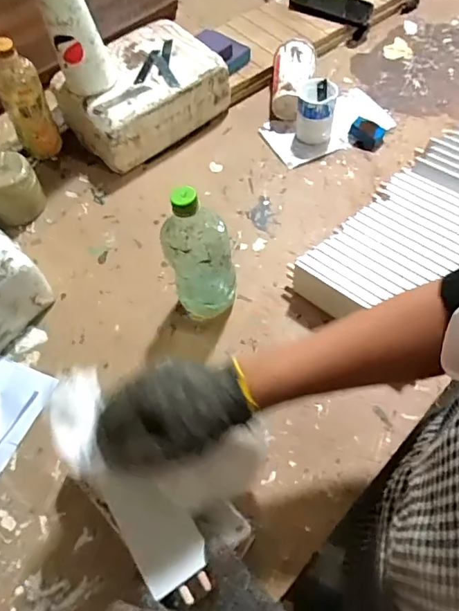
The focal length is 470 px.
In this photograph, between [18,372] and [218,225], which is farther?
[18,372]

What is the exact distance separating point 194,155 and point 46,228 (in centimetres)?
28.7

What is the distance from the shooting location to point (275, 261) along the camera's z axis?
28.42 inches

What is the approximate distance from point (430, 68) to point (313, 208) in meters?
0.483

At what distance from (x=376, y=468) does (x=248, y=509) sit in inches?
6.04

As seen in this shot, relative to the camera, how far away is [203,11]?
1.120 m

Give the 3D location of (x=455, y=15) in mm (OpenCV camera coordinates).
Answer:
(545, -698, 1137)

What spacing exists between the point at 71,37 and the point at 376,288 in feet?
1.964

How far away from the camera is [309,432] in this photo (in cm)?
57.0

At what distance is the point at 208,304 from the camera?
0.644 meters

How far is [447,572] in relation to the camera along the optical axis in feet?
0.870

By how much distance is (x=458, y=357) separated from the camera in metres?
0.347

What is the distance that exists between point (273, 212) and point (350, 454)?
0.406 metres

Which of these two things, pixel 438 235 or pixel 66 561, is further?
pixel 438 235

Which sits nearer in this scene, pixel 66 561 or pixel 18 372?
pixel 66 561

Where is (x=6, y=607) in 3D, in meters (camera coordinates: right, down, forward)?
(-0.236, 0.319, 0.497)

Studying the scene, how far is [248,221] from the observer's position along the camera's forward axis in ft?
2.519

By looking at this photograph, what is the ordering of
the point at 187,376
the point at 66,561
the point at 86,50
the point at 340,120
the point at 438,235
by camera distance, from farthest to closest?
the point at 340,120 > the point at 86,50 > the point at 438,235 > the point at 66,561 > the point at 187,376

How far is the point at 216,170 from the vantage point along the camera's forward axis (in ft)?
2.780

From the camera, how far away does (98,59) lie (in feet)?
2.573

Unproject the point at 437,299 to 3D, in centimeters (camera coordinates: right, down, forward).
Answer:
(17.4, -0.5, 39.4)

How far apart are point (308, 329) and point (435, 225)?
8.93 inches

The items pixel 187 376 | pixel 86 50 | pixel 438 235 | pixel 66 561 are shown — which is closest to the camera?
pixel 187 376
